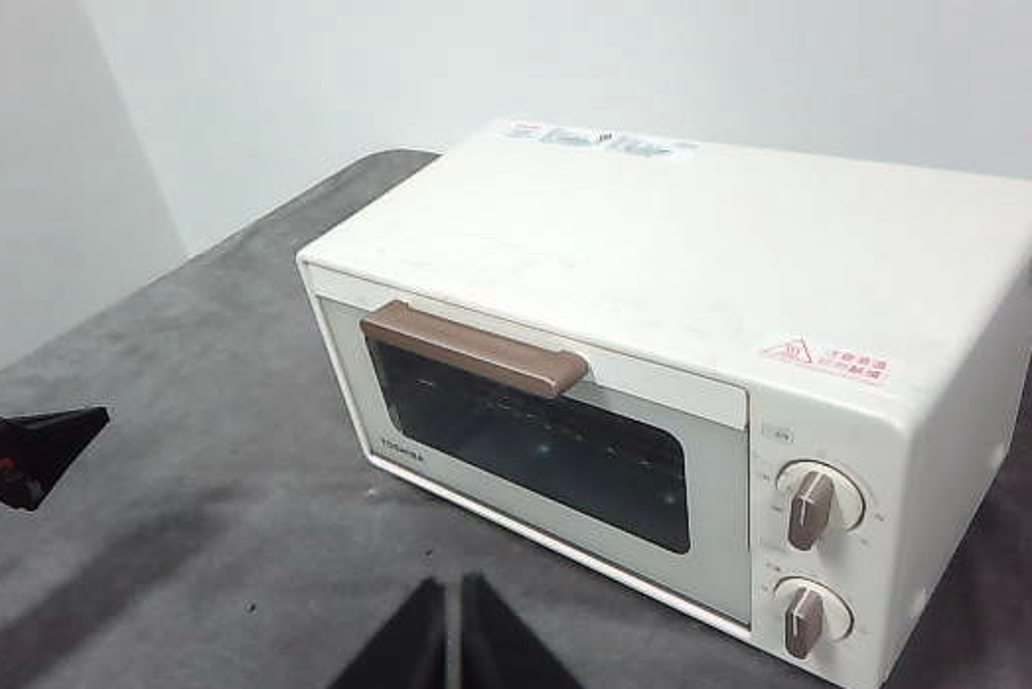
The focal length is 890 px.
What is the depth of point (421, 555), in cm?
60.2
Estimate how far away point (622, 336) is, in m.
0.410
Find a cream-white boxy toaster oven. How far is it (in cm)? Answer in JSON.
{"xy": [723, 370], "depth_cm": 37.8}
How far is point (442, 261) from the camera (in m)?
0.498
